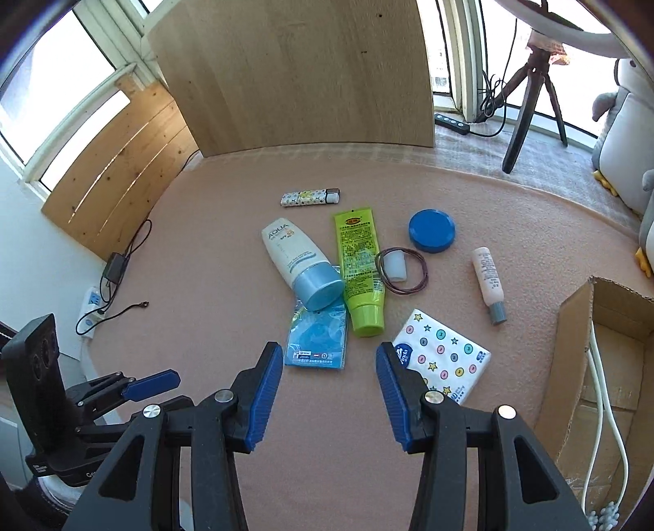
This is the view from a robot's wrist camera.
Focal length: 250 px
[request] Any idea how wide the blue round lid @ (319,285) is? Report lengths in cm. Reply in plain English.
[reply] In reality, the blue round lid @ (319,285) is 4.2 cm wide.
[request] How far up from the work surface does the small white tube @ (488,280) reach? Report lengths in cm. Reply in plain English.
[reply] As it sits, the small white tube @ (488,280) is 2.1 cm tall.
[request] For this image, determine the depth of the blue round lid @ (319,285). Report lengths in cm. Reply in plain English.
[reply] In camera coordinates, the blue round lid @ (319,285) has a depth of 22.2 cm.
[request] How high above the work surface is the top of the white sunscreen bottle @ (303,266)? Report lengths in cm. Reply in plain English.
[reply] Measured up from the work surface, the highest point of the white sunscreen bottle @ (303,266) is at 3.6 cm.
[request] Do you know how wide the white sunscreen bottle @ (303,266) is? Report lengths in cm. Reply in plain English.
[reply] The true width of the white sunscreen bottle @ (303,266) is 4.6 cm.
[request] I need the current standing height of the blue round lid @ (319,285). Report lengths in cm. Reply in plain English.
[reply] The blue round lid @ (319,285) rises 3.6 cm from the work surface.
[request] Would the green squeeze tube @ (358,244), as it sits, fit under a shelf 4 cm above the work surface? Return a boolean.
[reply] True
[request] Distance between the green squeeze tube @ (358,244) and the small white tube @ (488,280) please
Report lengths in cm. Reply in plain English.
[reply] The direct distance between the green squeeze tube @ (358,244) and the small white tube @ (488,280) works out to 13.6 cm.
